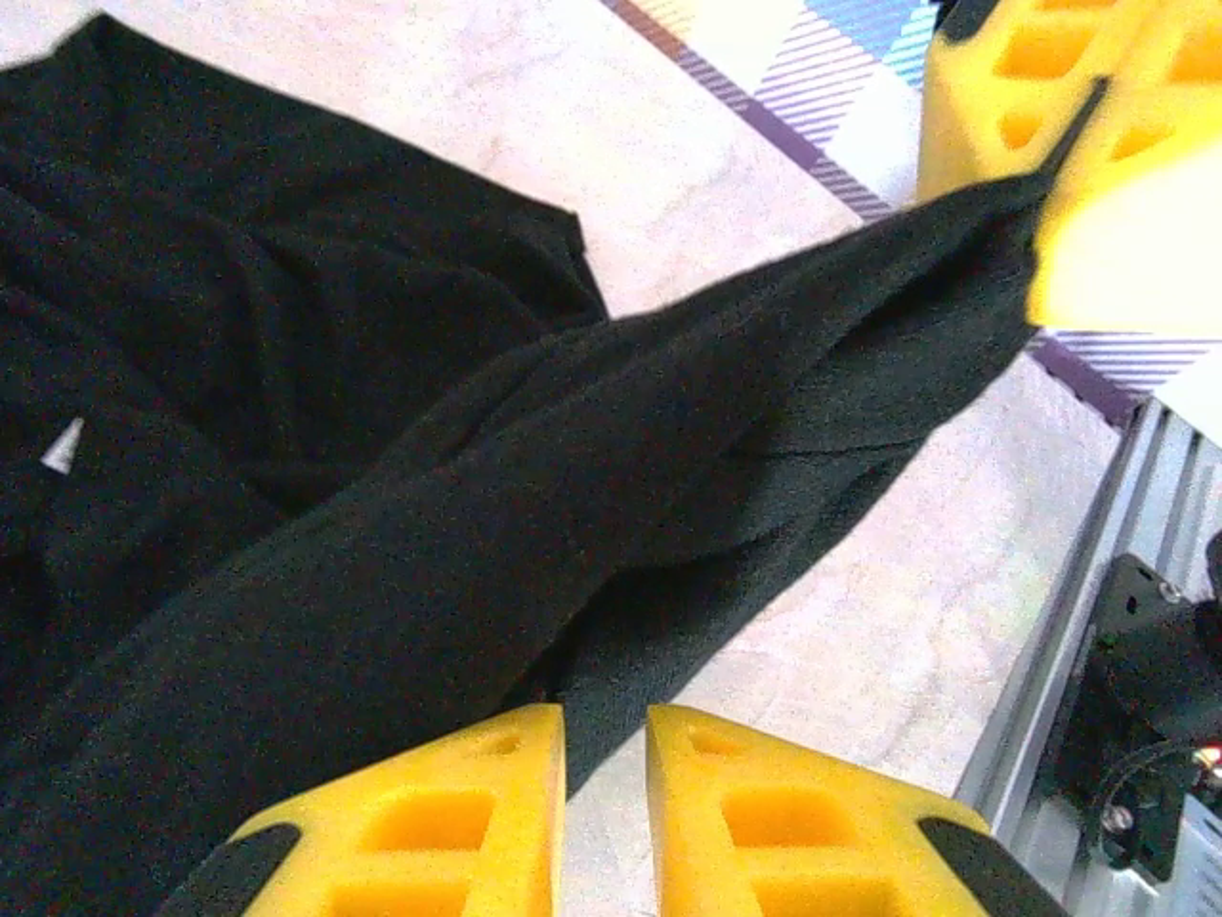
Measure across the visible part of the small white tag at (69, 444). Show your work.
Physical size ≈ 1.6 cm
Edge pixels: (51, 468), (81, 431)
Size in pixels = √((81 − 51)² + (468 − 431)²) = 48 px
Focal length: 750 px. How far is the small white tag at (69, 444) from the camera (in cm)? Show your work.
Distance = focal length × physical size / size in pixels = 750 × 1.6 / 48 = 25.0 cm
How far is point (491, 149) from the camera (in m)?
0.501
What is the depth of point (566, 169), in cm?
51.7
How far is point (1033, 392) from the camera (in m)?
0.562
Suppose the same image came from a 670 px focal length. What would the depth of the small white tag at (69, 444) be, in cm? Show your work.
Distance = focal length × physical size / size in pixels = 670 × 1.6 / 48 = 22.3 cm
